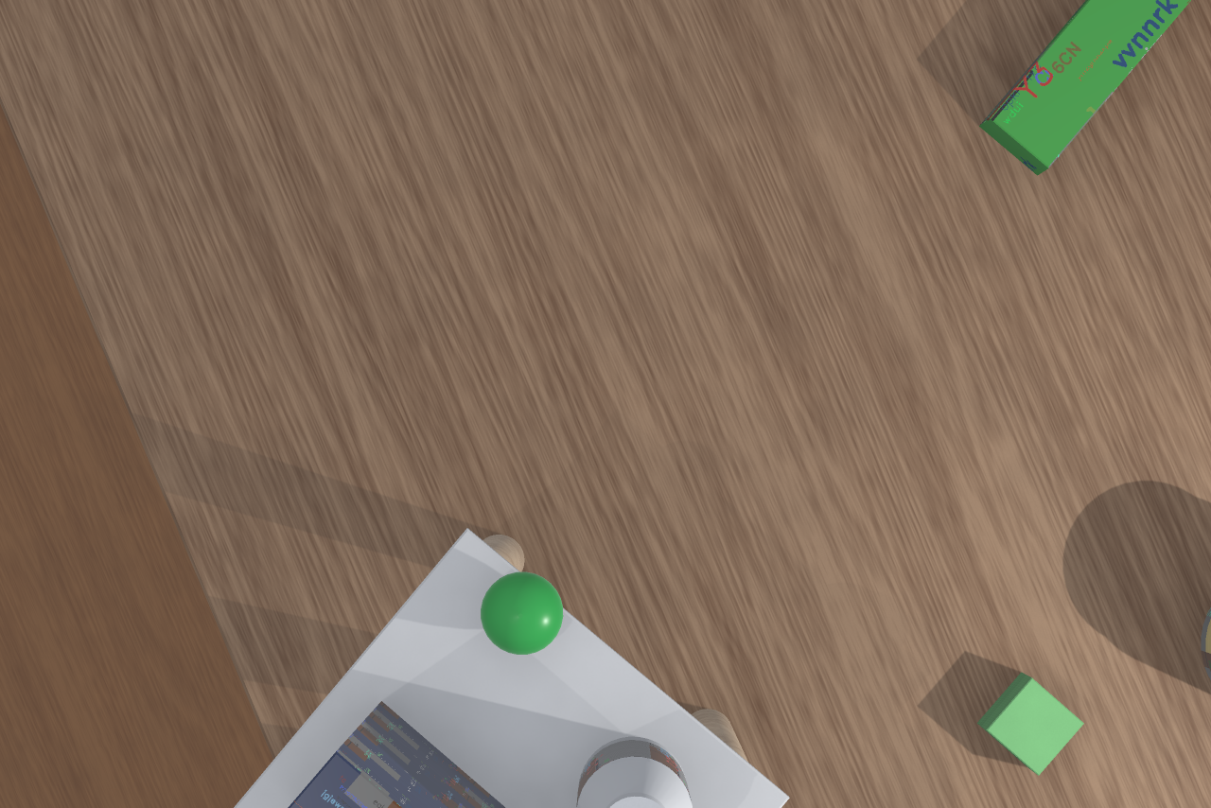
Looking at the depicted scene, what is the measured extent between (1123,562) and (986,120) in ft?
0.866

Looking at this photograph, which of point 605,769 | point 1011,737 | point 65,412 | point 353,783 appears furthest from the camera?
point 65,412

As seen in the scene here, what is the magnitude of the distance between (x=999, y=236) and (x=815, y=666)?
10.54 inches

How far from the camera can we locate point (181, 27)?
1.524 metres

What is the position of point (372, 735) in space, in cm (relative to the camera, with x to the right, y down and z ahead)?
(-9.8, 13.9, 111.6)

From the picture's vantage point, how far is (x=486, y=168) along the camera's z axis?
1.522 m

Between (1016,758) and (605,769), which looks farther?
(1016,758)

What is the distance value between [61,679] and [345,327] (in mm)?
952

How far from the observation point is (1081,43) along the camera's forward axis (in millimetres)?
1483

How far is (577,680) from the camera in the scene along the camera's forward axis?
4.020 feet

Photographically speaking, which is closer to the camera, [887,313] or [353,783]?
[353,783]

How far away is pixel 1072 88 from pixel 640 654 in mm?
401

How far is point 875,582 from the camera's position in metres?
1.518

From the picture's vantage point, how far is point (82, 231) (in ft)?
4.992

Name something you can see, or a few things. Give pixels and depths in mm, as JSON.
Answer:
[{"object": "ball", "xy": [521, 613], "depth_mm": 1188}]

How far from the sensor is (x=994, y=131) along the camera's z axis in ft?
4.926

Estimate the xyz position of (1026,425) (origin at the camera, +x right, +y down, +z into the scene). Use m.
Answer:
(0.241, 0.012, 1.520)

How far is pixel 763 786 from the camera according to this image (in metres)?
1.224
